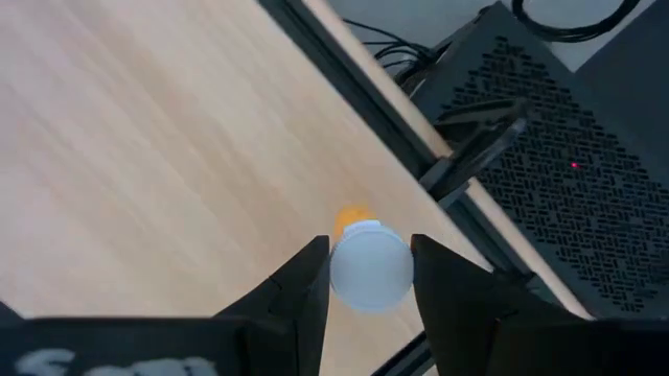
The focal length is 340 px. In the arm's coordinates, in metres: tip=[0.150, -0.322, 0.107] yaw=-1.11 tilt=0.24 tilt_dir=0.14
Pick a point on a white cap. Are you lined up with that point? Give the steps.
White cap: at (372, 259)
Spot straight below the gripper: (368, 247)
Gap right in the picture ≈ 0.000 m
Gap up in the picture ≈ -0.001 m
Picture right, in the arm's axes = (cos(yaw), sin(yaw)) = (cos(-1.11), sin(-1.11)) = (0.445, -0.896)
Picture up, in the arm's axes = (-sin(yaw), cos(yaw)) = (0.896, 0.445)
Move = gap right * picture right + gap up * picture up = 0.000 * (0.445, -0.896) + (-0.001) * (0.896, 0.445) = (-0.001, 0.000) m
New position = tip + move = (0.150, -0.322) + (-0.001, 0.000) = (0.149, -0.322) m
Distance to move = sqrt((-0.001)^2 + 0.000^2) = 0.001 m
Lined up (within 0.02 m)? 0.001 < 0.02, so yes
